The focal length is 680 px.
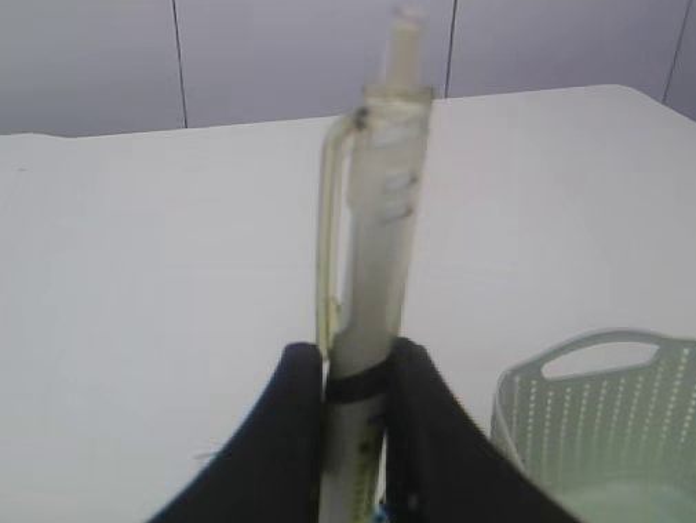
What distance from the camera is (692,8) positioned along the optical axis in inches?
38.74

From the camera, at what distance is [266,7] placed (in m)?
0.875

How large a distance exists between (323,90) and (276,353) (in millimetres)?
562

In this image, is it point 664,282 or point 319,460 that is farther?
point 664,282

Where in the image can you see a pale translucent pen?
(376,267)

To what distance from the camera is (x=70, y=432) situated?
1.373 ft

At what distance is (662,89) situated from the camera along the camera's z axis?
1067 millimetres

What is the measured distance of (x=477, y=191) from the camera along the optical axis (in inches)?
27.42

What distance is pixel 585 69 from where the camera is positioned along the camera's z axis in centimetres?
101.8

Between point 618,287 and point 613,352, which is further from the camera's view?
point 618,287

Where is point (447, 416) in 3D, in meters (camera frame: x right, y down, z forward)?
(0.013, 0.021, 0.094)

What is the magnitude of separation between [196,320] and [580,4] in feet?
2.492

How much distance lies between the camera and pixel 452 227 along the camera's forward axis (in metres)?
0.635

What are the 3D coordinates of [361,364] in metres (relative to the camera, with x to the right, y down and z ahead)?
(0.002, 0.016, 0.110)

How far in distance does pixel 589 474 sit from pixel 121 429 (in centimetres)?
27.4

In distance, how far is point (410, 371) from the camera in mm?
107

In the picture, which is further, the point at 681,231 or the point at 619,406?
the point at 681,231

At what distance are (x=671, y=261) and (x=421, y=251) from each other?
216 mm
